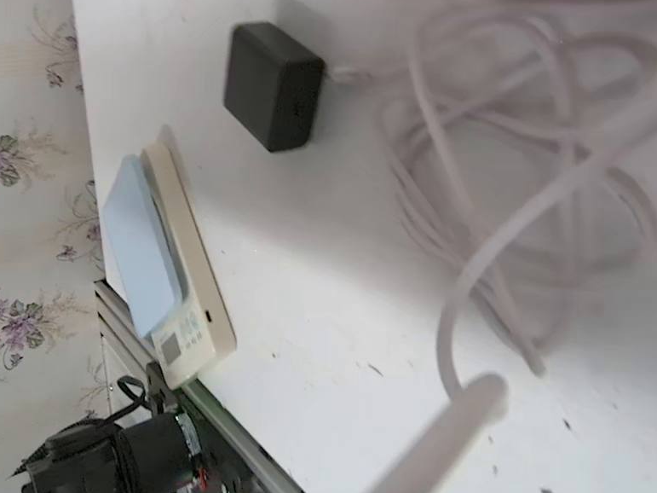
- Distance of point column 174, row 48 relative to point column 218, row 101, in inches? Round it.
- About 3 in, straight-line.
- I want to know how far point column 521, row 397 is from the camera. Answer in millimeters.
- I'd say 241 mm.
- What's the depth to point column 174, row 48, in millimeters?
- Its depth is about 411 mm.
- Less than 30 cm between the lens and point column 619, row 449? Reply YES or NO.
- YES
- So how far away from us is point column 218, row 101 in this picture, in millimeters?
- 375 mm from the camera.
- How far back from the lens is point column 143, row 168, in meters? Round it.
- Depth: 0.46 m.
